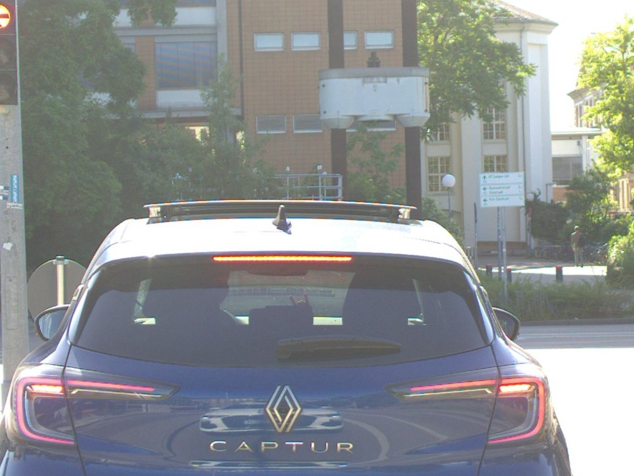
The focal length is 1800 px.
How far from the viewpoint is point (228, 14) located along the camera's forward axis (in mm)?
79838

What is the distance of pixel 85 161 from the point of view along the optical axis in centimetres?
5376

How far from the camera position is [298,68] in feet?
261

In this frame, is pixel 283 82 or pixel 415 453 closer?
pixel 415 453

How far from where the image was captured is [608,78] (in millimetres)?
78694

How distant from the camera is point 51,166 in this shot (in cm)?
5596

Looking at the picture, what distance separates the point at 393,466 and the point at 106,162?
50206mm

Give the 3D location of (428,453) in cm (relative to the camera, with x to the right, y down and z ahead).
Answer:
(30, 58, 490)

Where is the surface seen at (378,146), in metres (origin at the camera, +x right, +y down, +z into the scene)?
(2.35, -3.45, 68.35)

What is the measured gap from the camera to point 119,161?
55.1m

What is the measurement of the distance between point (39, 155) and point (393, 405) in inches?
1915

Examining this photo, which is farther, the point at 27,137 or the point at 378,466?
the point at 27,137

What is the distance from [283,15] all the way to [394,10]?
16.1 feet

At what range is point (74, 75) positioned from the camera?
53.8m

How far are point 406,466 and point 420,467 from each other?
1.7 inches

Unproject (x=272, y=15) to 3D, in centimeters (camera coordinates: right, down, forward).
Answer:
(-196, -975, 7958)

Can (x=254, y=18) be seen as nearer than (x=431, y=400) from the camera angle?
No

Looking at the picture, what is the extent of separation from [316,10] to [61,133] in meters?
28.9

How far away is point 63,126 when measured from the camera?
52706mm

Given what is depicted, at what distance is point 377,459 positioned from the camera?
4.87 metres

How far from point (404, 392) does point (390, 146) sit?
62.3 m

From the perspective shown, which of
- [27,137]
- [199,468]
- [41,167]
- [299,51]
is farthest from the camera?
[299,51]

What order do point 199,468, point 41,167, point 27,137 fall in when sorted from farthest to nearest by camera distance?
1. point 41,167
2. point 27,137
3. point 199,468
